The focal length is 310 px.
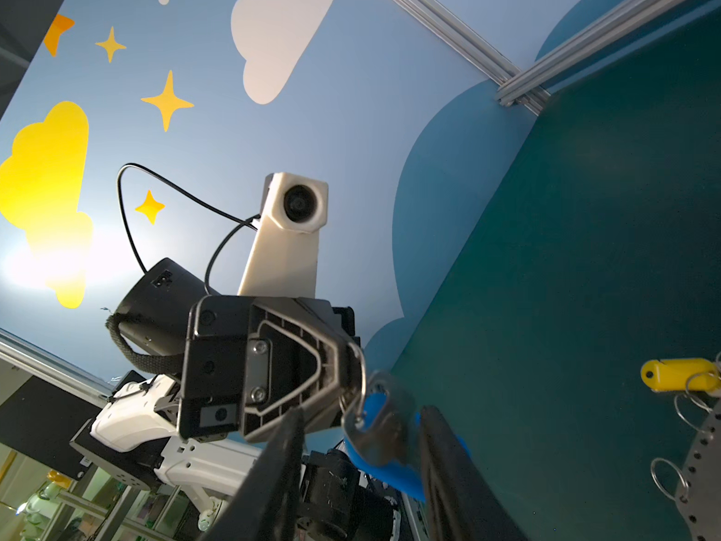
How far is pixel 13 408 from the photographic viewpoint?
686 millimetres

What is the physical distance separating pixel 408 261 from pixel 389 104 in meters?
0.336

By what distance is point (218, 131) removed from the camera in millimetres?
638

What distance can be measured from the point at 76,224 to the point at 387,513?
0.769m

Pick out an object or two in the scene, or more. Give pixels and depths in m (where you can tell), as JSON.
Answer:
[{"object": "yellow-tagged key", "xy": [678, 374], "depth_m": 0.246}, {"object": "blue-tagged key", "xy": [383, 427], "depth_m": 0.099}, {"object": "wire ring", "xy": [363, 381]}]

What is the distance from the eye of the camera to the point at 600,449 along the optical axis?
0.281 m

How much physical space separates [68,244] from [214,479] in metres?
0.577

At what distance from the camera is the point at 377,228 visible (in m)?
0.711

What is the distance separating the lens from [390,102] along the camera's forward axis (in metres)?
0.667

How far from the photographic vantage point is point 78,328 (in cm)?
67.4

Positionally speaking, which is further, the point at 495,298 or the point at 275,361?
the point at 495,298

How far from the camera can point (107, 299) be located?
0.670 metres

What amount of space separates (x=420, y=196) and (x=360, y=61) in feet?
1.004

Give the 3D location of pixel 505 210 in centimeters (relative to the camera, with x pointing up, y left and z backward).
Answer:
(11.3, -28.4, -60.3)

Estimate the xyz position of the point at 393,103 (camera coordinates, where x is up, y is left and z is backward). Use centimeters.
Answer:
(35.2, -7.4, -66.9)

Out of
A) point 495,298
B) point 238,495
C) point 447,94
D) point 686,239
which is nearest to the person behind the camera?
point 238,495

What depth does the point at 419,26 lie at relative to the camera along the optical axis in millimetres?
647

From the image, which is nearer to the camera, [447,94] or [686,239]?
[686,239]
